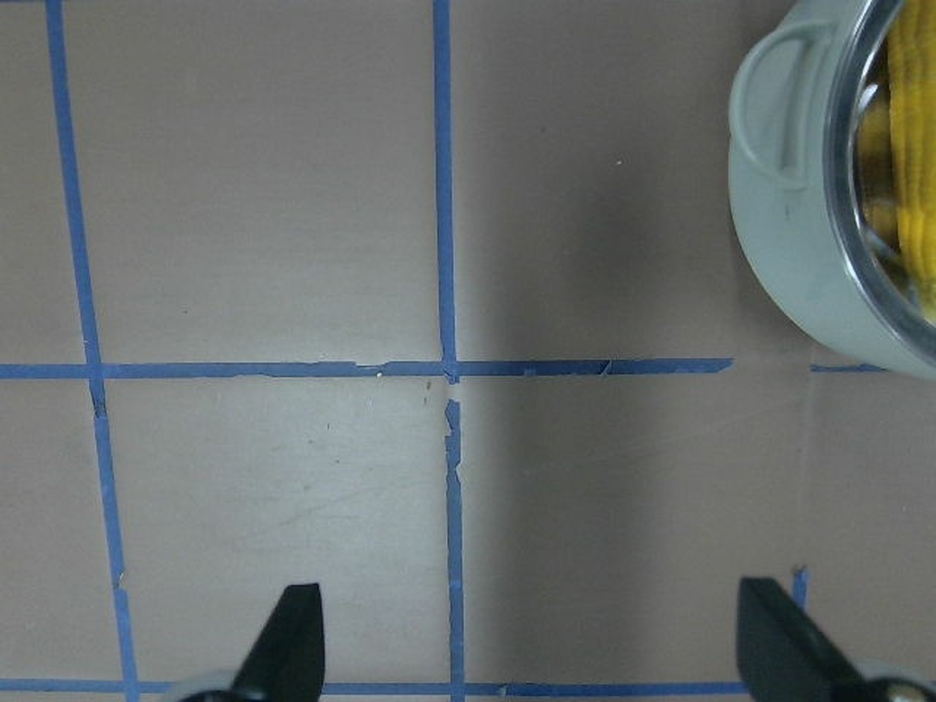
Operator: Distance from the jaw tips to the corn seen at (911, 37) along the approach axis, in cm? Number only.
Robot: 20.0
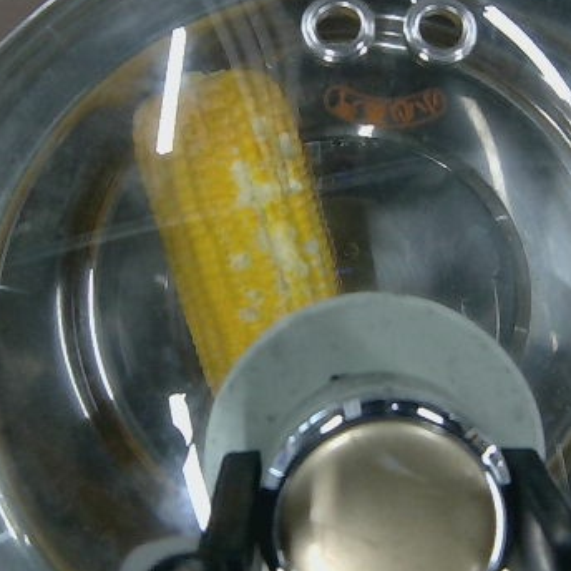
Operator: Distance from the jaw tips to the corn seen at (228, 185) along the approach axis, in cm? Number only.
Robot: 7.2
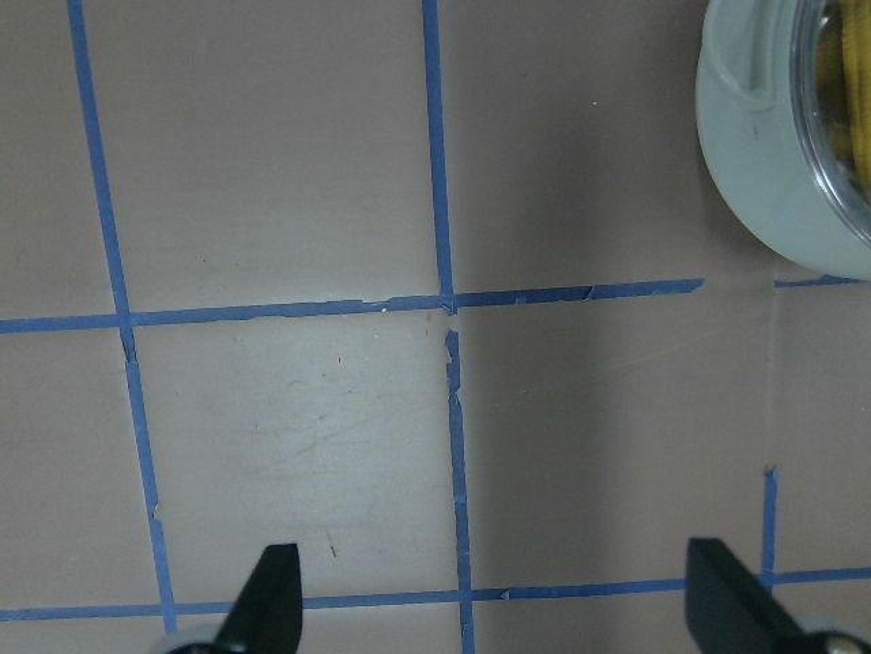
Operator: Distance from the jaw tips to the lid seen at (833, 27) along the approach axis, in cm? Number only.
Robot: 23.0
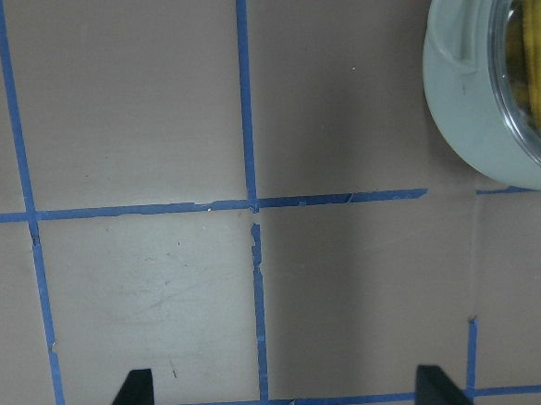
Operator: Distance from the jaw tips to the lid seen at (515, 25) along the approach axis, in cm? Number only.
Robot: 22.7
